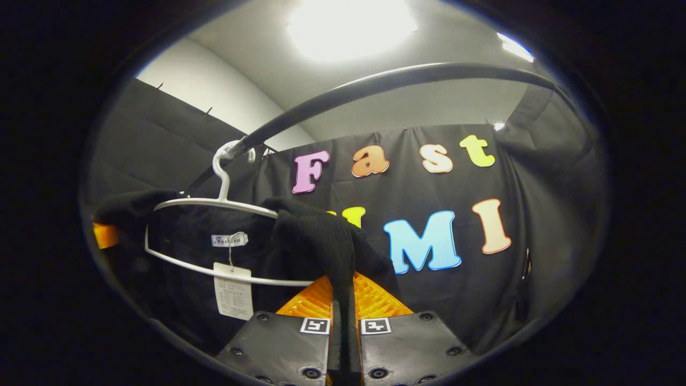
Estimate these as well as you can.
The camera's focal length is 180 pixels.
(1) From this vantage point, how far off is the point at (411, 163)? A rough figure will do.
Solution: around 90 cm
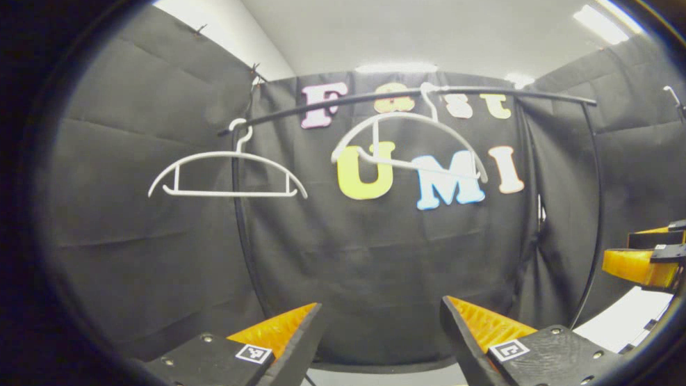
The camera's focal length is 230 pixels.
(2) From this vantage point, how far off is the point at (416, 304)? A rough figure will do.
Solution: around 94 cm
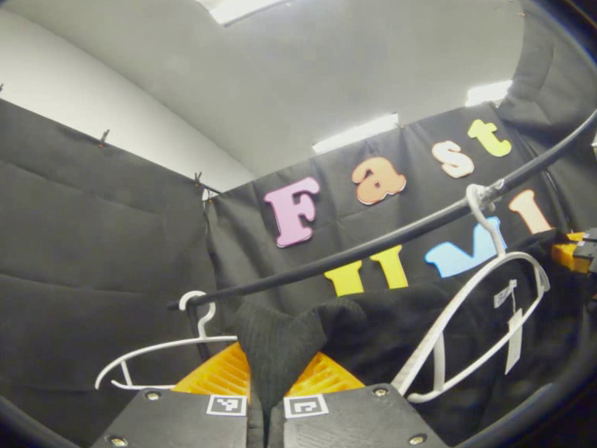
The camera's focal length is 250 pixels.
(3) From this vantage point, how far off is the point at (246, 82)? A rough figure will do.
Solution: around 186 cm
